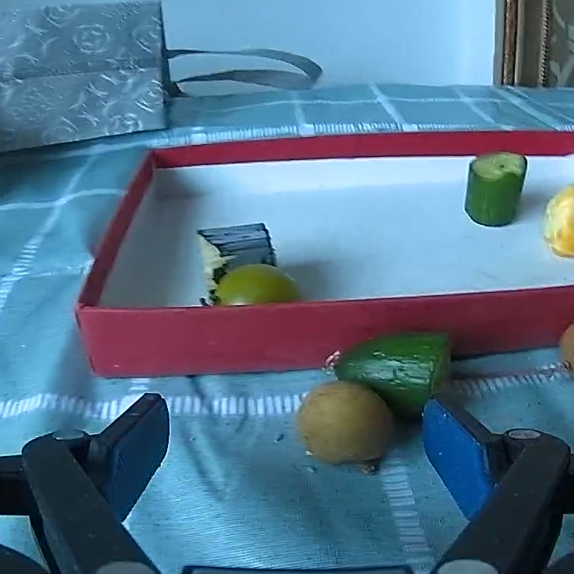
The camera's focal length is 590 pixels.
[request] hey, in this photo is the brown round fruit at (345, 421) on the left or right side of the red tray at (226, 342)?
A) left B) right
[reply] B)
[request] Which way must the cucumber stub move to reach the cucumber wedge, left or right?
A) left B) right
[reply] A)
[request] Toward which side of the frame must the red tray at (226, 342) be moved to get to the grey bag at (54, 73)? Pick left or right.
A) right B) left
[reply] B)
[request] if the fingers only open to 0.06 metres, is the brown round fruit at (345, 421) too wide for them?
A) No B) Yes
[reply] A)
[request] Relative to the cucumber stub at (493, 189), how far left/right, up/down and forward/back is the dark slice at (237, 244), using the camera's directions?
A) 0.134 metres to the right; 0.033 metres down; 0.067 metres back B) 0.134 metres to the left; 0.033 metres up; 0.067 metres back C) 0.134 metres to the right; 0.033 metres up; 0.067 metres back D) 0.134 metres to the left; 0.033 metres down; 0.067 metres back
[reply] D)
